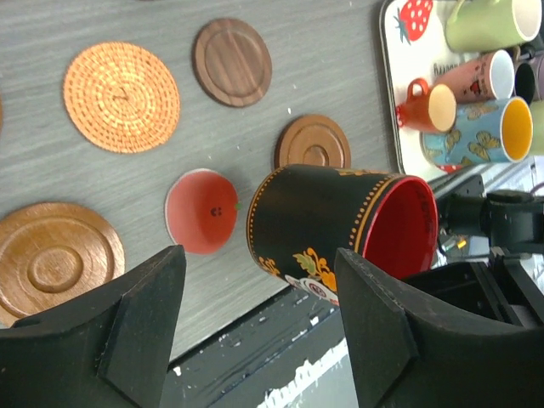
Starting from the middle of the photo, should the arm slide left or right to touch the wooden coaster near (121, 88)? left
Suppose the right side of the image were blacked out. Would the wooden coaster near (121, 88) be hidden? no
Sorting the image centre and the stray brown coaster near (51, 254) by x descending, which comes first, the centre or the object? the centre
